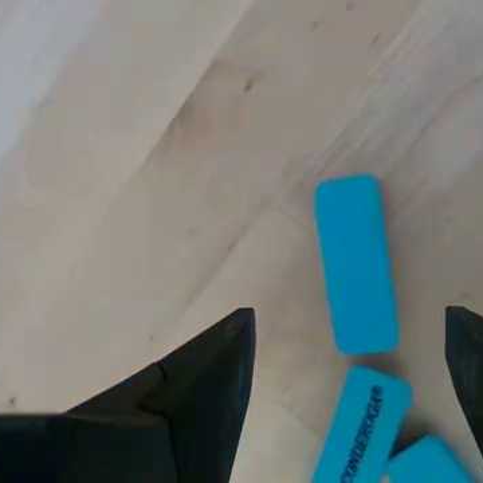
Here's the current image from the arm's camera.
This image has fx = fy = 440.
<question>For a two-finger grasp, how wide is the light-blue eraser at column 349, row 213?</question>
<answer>0.021 m</answer>
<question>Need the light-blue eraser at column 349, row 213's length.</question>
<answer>0.056 m</answer>
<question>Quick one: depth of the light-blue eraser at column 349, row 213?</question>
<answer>0.135 m</answer>
